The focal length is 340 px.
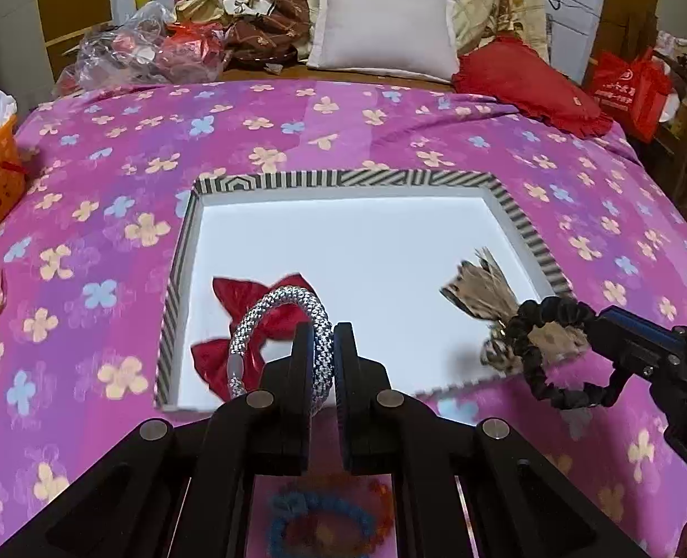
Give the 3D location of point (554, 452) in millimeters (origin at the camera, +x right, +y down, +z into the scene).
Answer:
(164, 136, 203)

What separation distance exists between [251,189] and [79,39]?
1.162 metres

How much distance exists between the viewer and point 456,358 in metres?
0.252

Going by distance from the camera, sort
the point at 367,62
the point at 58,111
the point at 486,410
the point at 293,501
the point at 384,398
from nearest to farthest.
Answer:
the point at 384,398 → the point at 293,501 → the point at 486,410 → the point at 58,111 → the point at 367,62

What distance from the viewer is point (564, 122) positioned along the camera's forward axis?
1.923ft

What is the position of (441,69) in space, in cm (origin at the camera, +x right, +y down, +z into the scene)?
(26.3, -53.2, 74.3)

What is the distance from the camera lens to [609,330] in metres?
0.124

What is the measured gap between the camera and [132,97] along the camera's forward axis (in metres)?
0.530

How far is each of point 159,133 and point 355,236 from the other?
356mm

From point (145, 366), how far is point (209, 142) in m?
0.322

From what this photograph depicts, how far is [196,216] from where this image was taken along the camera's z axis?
0.302 m

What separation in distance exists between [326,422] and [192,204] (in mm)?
224

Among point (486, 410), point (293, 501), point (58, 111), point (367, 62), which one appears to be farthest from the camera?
point (367, 62)

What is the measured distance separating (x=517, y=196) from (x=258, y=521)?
1.461 ft

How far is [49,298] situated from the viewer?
24.0 centimetres

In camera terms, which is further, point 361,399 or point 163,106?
point 163,106

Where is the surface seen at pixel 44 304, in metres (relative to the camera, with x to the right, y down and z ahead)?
(-0.283, 0.032, 0.234)

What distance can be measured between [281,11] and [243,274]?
2.558 ft

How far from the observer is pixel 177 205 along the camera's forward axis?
33.1 centimetres

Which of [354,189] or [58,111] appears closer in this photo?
[354,189]

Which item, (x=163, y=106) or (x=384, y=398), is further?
(x=163, y=106)

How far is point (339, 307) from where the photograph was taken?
0.272 metres

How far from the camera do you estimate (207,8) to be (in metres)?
0.664
